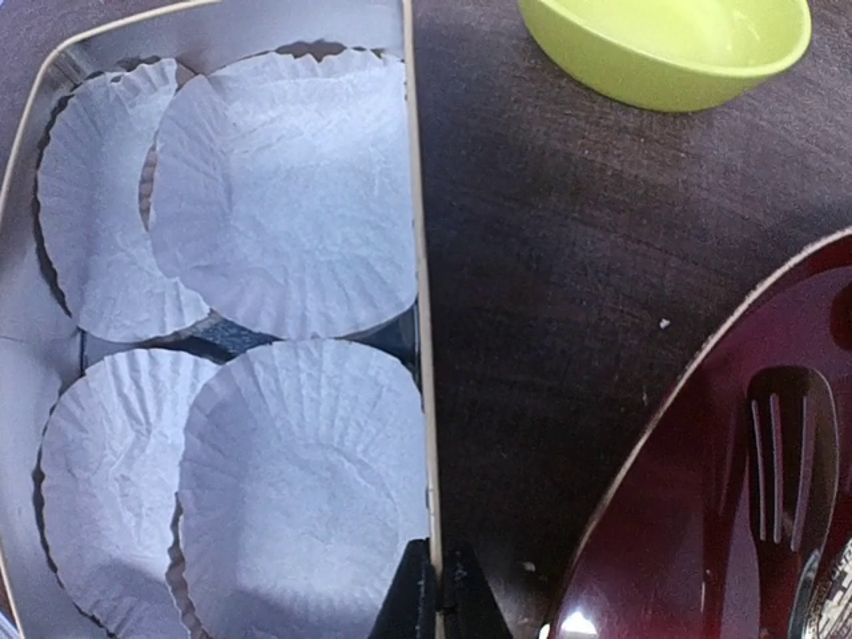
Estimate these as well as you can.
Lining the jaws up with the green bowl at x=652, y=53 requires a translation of 5.6 centimetres right and 11.2 centimetres up.
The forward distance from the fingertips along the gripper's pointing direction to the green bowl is 5.2 centimetres.
